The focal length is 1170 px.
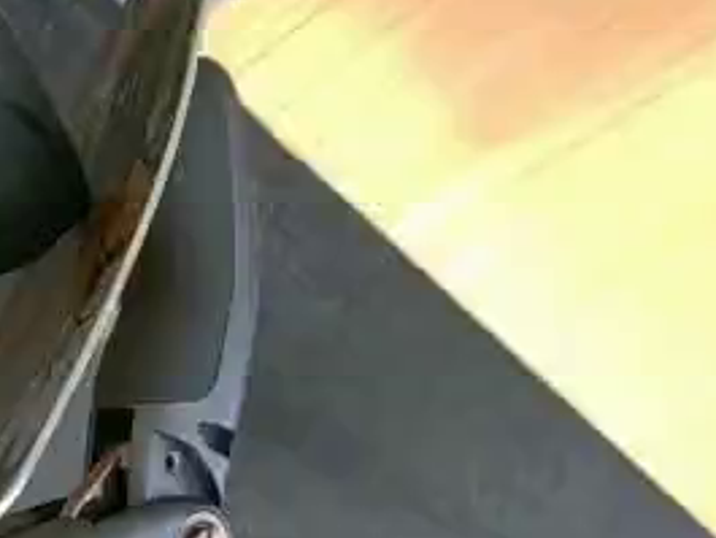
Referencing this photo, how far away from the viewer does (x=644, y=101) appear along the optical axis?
309 mm

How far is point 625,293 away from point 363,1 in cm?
14.6

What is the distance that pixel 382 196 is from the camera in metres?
0.300

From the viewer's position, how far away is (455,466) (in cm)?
202.5

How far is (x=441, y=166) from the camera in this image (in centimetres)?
30.0

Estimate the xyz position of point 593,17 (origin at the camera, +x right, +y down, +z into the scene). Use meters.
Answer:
(0.050, -0.056, 0.282)

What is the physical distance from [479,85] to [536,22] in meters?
0.018

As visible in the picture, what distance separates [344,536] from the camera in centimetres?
210.5

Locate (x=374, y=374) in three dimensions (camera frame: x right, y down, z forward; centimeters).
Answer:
(1.5, 15.3, 174.1)

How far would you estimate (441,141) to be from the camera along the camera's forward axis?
0.964 feet

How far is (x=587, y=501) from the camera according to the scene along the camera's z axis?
2.285 metres

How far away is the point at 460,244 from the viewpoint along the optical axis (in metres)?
0.324

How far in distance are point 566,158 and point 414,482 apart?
5.764 feet

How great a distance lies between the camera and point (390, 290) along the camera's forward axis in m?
1.602

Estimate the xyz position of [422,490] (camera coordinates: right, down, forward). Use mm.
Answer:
(99, 378, 2059)
